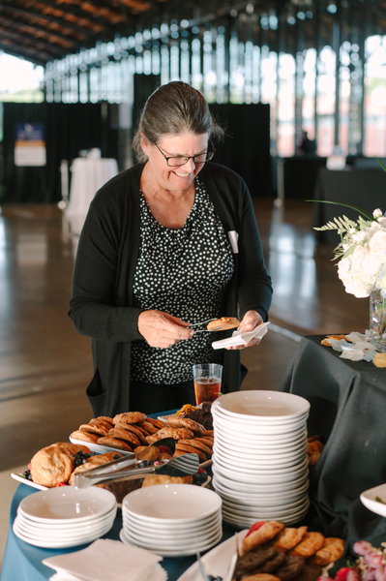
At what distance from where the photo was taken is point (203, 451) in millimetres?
1336

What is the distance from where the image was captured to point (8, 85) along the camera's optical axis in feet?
90.2

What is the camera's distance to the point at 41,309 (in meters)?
6.12

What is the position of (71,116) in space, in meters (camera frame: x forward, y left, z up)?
(19.08, 3.78, 5.39)

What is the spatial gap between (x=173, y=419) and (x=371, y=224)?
64cm

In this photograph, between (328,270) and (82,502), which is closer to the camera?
(82,502)

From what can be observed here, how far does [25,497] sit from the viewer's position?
46.7 inches

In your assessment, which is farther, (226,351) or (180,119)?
(226,351)

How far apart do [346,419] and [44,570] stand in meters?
0.59

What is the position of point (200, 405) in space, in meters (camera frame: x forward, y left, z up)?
(1.62, -0.02, -0.30)

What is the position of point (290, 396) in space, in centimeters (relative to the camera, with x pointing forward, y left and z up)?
(125, -20, -22)

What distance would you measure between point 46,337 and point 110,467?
4.21 metres

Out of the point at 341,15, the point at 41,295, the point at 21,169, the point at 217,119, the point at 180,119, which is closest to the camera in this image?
the point at 180,119

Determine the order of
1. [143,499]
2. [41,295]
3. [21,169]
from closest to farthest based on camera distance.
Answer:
1. [143,499]
2. [41,295]
3. [21,169]

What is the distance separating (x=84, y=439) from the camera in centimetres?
139

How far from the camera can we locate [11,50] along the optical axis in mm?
27609

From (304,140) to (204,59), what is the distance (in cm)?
532

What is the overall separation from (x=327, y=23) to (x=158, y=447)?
15.1m

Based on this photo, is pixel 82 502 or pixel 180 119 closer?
pixel 82 502

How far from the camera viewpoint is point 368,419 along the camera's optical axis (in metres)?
1.14

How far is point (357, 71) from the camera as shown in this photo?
13781mm

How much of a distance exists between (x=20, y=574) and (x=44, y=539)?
0.35 ft

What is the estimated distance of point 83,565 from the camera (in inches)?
36.9
